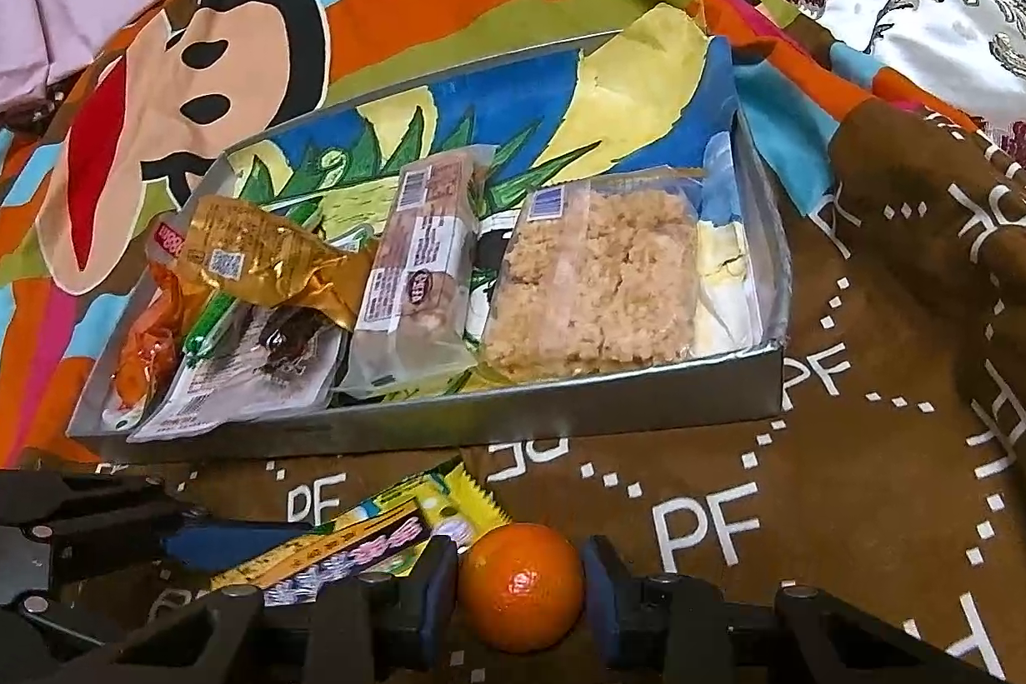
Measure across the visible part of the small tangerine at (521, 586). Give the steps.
Physical size: about 2.8 cm
Edges: (521, 522), (521, 653)
Size in the image = 653 - 522 = 131 px
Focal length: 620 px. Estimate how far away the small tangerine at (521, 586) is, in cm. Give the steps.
Distance from the camera = focal length * physical size / size in the image = 620 * 2.8 / 131 = 13.3 cm
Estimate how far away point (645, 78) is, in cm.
31.4
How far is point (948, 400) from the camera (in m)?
0.162
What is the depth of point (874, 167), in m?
0.180
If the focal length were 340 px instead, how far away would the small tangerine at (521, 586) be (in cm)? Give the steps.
Distance from the camera = focal length * physical size / size in the image = 340 * 2.8 / 131 = 7.3 cm
